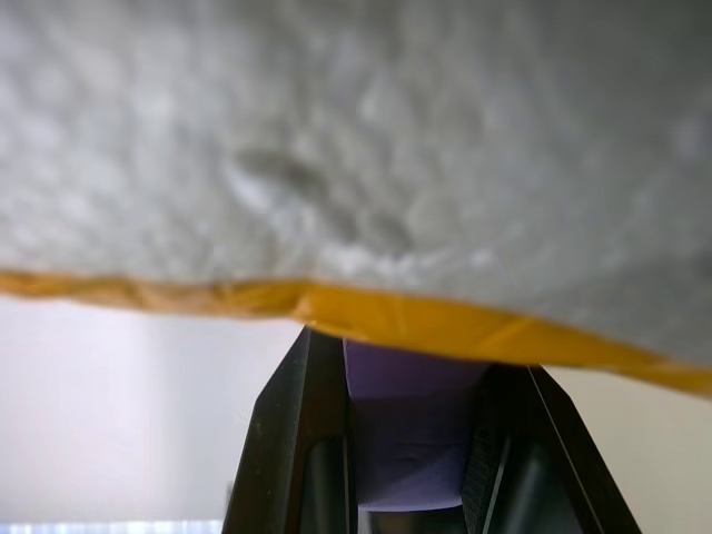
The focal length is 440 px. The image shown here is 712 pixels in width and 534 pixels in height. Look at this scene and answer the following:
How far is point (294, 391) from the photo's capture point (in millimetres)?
65

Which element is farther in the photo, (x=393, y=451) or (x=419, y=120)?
(x=393, y=451)

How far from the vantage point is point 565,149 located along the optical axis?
0.160 ft

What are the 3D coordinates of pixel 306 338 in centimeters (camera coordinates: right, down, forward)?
(-0.8, 1.2, 7.3)

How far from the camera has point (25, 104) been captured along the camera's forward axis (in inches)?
1.94

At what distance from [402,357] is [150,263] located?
1.54 inches

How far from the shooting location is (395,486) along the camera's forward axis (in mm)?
78

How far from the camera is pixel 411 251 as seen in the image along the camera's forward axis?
57 millimetres

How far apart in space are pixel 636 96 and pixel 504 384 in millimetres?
44

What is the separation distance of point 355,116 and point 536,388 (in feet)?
0.16

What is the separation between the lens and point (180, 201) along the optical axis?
0.186 ft

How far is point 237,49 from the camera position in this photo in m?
0.05

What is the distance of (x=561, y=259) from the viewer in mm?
54

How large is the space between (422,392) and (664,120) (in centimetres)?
4.7

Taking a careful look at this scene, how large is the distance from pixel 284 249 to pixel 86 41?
0.03 m

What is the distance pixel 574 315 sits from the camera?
0.06 metres

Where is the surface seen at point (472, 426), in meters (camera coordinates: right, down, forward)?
(0.020, 0.026, 0.072)

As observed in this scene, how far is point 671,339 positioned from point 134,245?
7.6 centimetres

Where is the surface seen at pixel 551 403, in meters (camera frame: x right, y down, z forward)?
(0.030, 0.021, 0.066)
